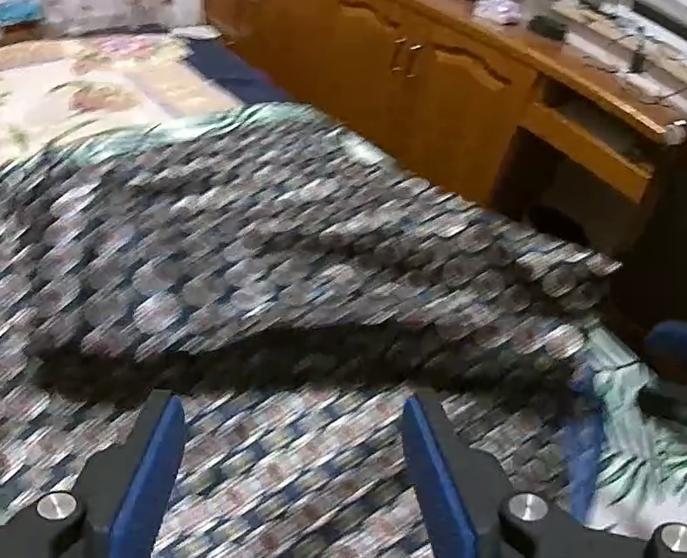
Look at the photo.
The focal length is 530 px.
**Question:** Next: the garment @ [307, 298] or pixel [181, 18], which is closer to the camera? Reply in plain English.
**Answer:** The garment @ [307, 298] is the nearer one.

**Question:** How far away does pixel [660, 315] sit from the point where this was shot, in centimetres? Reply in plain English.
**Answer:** It's 80.9 centimeters away.

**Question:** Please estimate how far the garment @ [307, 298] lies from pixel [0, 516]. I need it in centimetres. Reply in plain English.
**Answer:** approx 17.3 centimeters

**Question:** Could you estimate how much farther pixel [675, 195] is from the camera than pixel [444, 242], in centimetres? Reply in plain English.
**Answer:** Depth difference is 38.6 centimeters.

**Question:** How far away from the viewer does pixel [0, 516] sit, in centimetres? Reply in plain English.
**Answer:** I'd say 16.4 centimeters.

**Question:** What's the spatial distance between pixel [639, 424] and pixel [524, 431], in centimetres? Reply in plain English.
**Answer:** I'd say 9.8 centimeters.

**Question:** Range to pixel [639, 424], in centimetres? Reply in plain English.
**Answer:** I'd say 28.5 centimeters.

